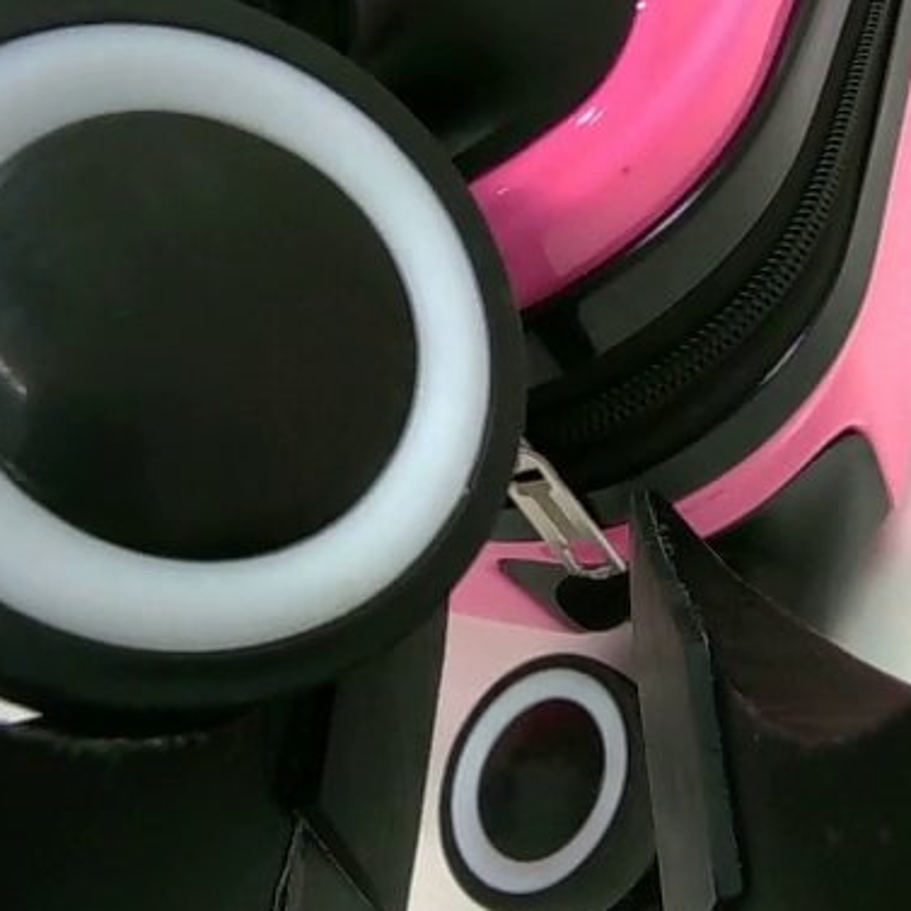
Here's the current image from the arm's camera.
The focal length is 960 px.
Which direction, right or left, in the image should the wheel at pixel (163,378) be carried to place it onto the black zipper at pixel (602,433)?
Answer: right
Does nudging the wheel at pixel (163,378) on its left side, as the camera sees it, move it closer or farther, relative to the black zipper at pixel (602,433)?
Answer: closer
